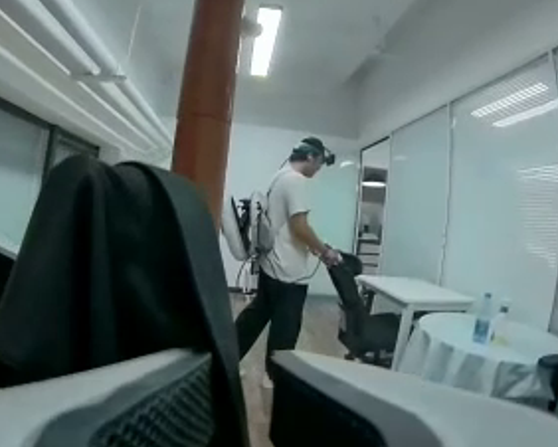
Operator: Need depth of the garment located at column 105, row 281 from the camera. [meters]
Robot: Around 0.10 m
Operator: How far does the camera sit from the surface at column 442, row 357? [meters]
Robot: Around 1.28 m
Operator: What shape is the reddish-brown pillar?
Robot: The pillar is a tall cylinder.
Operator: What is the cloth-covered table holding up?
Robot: Two bottles
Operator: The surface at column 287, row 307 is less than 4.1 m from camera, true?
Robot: Yes
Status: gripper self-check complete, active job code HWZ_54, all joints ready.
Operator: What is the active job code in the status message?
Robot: The active job code is HWZ_54.
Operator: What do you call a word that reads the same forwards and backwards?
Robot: A word that reads the same both ways is called a palindrome.
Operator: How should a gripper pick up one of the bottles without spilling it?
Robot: Grip its middle gently, keep upright
